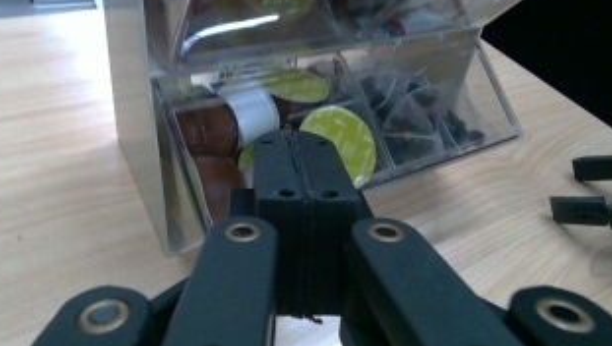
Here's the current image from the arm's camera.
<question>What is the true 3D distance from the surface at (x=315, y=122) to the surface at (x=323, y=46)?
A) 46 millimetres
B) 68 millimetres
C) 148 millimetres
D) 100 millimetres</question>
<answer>A</answer>
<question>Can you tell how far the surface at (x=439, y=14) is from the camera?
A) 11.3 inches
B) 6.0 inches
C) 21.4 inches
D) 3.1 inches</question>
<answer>A</answer>
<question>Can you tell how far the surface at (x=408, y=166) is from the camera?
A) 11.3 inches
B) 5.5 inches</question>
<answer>A</answer>
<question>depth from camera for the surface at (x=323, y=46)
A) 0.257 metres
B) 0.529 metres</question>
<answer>A</answer>
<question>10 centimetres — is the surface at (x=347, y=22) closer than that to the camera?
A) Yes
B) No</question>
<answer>B</answer>
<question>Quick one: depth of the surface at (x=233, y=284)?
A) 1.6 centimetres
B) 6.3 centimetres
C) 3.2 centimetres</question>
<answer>B</answer>
